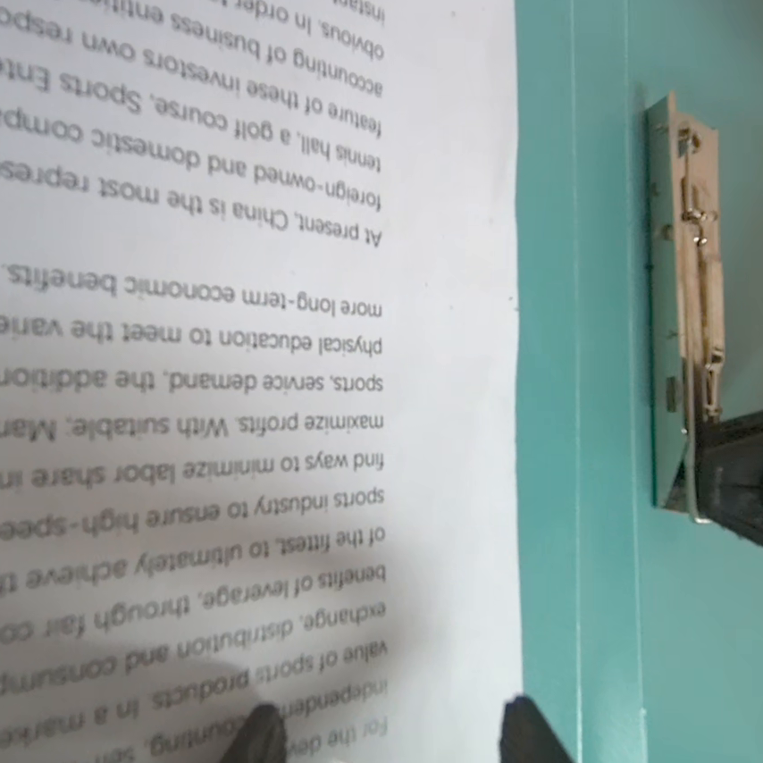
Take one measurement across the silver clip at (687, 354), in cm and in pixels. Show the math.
Physical span ≈ 9.4 cm
Edges: (682, 113), (692, 517)
Span in pixels = √((692 − 682)² + (517 − 113)²) = 404 px
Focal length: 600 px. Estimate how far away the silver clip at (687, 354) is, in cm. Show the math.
Distance = focal length × physical span ÷ span in pixels = 600 × 9.4 ÷ 404 = 14.0 cm
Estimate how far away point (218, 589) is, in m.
0.09
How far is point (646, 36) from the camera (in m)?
0.15
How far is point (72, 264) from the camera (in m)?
0.08
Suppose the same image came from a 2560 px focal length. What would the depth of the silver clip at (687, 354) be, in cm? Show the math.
Distance = focal length × physical span ÷ span in pixels = 2560 × 9.4 ÷ 404 = 59.6 cm
